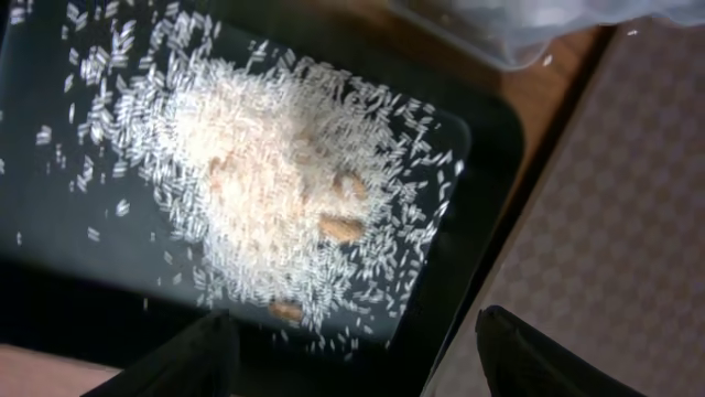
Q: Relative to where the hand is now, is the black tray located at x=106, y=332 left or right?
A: Left
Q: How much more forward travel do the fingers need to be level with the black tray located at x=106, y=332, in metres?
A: Approx. 0.066 metres
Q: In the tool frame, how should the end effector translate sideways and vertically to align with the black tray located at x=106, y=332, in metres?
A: Left by 0.131 metres, down by 0.074 metres
